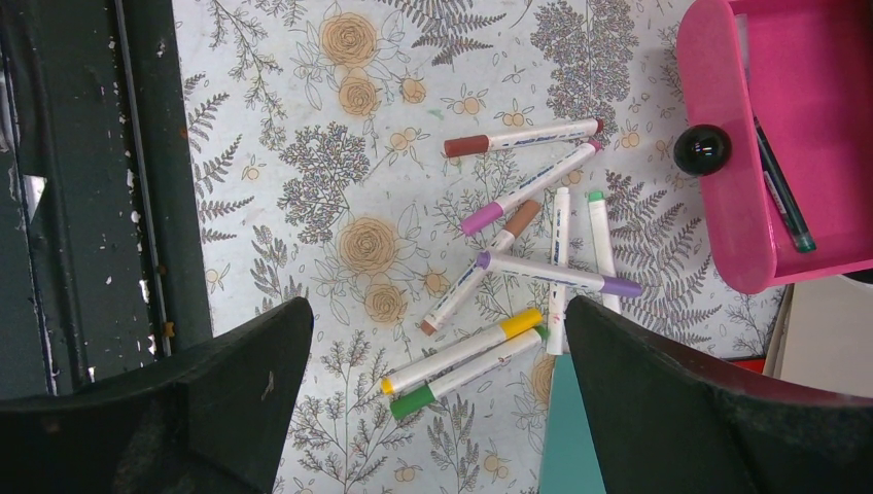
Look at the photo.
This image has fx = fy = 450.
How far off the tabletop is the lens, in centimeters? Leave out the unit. 31.4
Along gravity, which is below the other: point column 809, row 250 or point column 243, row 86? point column 243, row 86
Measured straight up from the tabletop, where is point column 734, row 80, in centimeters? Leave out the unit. 10.3
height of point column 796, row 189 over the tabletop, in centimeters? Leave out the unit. 7.3
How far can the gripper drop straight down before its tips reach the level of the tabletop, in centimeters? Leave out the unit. 16.6
